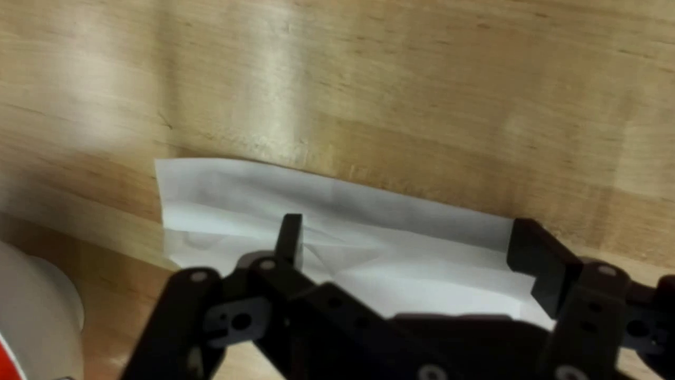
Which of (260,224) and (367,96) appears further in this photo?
(260,224)

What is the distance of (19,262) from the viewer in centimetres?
18.2

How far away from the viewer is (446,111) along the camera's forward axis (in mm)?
160

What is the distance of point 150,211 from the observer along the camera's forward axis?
20.7cm

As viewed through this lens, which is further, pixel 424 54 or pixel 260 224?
pixel 260 224

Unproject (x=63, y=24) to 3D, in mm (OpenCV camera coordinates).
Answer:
(-136, -82, 191)

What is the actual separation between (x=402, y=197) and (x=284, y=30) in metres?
0.089

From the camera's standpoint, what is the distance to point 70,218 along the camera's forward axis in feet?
0.728

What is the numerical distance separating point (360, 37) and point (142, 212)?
14.6 cm

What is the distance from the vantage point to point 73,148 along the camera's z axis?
0.685 ft

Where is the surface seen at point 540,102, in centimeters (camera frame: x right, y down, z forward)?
(7.9, -3.5, 15.1)

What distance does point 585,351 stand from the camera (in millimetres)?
76

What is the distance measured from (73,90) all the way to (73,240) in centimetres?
8.7

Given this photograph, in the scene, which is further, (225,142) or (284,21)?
(225,142)

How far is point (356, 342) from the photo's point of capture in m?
0.079

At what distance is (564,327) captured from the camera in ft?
0.277

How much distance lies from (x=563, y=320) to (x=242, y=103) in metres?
0.150

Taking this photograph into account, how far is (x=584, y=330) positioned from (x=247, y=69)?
0.156m

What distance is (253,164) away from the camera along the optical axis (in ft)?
0.605

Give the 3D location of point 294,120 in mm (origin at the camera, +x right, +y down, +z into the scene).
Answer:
(-20, -32, 176)

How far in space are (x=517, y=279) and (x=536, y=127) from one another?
2.57 inches
